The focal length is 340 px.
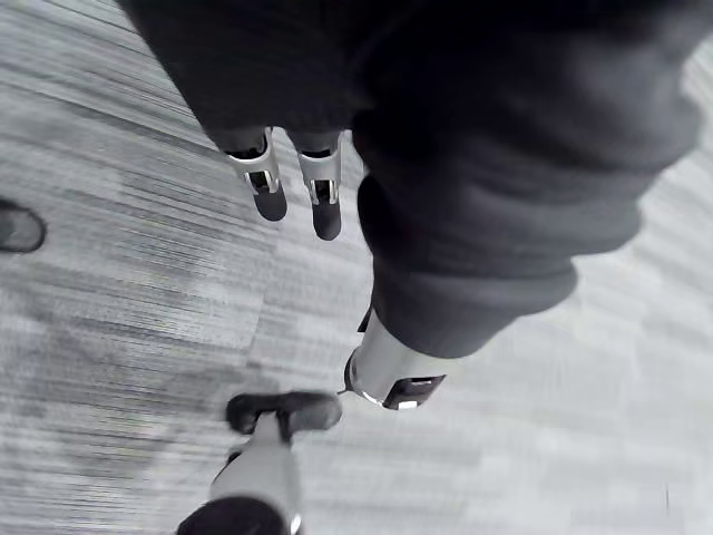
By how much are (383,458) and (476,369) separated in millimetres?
264

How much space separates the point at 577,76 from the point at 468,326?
66mm

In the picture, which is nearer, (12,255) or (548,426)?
(12,255)

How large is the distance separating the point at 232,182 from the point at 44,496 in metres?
0.528

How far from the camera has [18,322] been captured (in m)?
0.447

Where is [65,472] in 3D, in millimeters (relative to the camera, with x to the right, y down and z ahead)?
(-434, 278, 475)

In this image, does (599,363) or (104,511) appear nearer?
(104,511)

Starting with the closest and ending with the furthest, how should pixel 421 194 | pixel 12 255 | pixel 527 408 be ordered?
pixel 421 194 → pixel 12 255 → pixel 527 408

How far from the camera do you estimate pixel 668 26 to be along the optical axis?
0.145 feet

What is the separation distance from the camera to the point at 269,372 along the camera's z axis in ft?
1.865

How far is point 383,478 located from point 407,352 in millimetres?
660

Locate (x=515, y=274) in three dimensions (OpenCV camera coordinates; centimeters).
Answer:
(3.6, -0.1, 8.3)

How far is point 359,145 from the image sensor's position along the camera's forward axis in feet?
0.259

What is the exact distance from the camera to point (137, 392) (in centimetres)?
50.2

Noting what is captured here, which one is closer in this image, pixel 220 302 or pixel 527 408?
pixel 220 302

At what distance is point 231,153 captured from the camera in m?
0.140

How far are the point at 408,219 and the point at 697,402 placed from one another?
164.2 centimetres

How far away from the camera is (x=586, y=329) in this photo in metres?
0.852

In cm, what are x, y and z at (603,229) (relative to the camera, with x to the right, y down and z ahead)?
(5.2, -1.1, 7.4)

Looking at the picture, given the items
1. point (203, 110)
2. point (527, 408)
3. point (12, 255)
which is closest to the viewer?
point (203, 110)

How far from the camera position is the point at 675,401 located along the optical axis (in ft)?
3.592

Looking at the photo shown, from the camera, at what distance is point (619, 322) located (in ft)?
2.981

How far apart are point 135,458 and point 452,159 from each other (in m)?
0.647
